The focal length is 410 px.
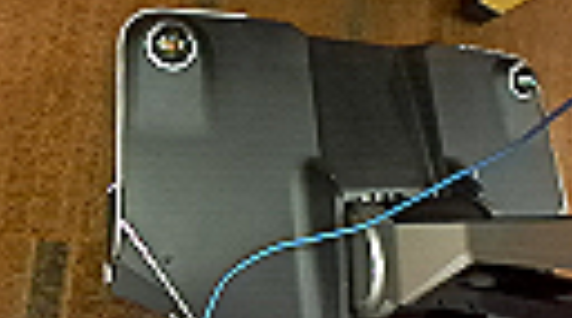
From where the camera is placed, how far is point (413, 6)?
97.0 centimetres

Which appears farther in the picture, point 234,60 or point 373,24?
point 373,24

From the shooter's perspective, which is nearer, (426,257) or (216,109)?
(426,257)

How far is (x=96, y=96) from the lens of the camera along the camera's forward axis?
27.83 inches

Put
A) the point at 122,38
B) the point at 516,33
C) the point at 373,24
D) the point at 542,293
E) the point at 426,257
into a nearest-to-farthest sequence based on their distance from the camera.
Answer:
the point at 542,293
the point at 426,257
the point at 122,38
the point at 373,24
the point at 516,33

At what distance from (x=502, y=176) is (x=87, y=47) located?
71.2 centimetres

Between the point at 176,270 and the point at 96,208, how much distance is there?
0.340 meters

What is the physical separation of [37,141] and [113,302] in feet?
0.950

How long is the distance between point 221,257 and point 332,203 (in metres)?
0.132

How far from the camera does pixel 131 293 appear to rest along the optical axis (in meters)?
0.465

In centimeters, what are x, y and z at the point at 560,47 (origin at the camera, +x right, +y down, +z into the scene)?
(78.3, -31.9, 113.7)

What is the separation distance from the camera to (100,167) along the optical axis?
2.271 ft

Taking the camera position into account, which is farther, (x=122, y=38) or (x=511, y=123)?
(x=511, y=123)

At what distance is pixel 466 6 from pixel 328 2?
357mm

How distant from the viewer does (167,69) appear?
46.5 cm

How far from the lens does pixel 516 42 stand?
3.525 ft

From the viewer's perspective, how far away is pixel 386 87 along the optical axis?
613mm

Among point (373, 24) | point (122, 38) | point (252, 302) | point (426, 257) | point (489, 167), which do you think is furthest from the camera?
point (373, 24)

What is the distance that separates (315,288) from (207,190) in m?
0.157

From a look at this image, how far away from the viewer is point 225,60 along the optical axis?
49.5cm

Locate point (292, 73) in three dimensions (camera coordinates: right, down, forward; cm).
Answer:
(0.9, -10.8, 51.8)

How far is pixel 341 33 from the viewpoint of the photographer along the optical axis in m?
0.890

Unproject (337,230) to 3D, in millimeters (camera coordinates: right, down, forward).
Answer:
(52, 72, 404)
